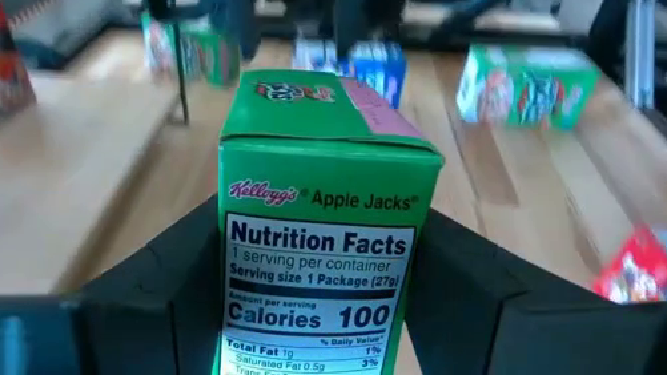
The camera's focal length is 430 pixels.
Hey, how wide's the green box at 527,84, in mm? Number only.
85
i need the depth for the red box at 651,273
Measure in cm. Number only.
25.9
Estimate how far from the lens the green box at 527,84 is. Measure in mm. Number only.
447
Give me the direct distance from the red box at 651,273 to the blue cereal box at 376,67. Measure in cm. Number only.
27.7
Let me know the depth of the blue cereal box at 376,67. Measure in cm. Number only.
45.2
